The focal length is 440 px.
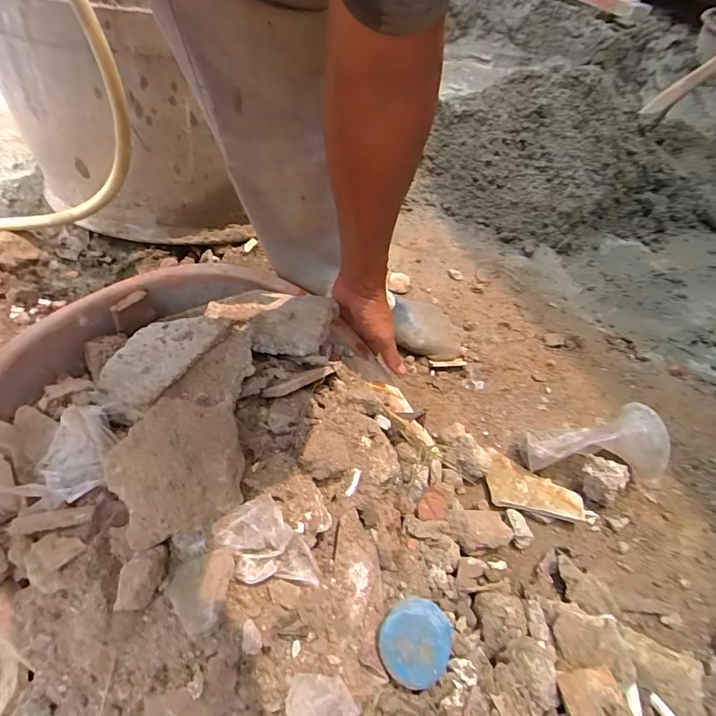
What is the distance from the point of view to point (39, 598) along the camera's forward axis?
1.144ft

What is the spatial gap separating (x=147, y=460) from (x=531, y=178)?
0.977m

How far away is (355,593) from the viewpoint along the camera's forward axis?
1.216ft

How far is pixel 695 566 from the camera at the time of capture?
46.8 cm

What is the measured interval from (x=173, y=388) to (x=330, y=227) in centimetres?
27.9

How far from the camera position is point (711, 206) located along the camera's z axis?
44.37 inches

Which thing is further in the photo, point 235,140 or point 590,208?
point 590,208

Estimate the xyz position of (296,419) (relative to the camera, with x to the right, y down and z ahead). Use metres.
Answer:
(-0.064, 0.064, 0.452)

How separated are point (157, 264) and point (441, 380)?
0.513 m

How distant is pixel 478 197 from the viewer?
97.3cm

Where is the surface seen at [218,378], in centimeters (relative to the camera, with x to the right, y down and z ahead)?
(-13.7, 2.1, 43.0)

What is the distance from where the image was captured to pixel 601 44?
4.693ft

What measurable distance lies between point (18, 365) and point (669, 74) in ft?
5.727

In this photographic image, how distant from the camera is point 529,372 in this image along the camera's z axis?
25.59 inches

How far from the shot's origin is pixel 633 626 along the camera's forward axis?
0.417 meters

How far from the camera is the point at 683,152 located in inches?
46.58

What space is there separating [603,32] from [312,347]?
166.7cm

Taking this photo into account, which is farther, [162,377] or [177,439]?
[162,377]

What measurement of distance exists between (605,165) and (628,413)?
754 millimetres

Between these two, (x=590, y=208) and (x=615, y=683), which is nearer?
(x=615, y=683)

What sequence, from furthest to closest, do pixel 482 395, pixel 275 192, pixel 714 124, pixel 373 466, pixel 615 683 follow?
pixel 714 124 > pixel 482 395 > pixel 275 192 > pixel 373 466 > pixel 615 683

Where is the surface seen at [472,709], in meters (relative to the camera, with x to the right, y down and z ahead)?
(0.079, 0.245, 0.305)

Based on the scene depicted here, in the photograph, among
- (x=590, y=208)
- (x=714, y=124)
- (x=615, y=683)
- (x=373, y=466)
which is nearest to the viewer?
(x=615, y=683)
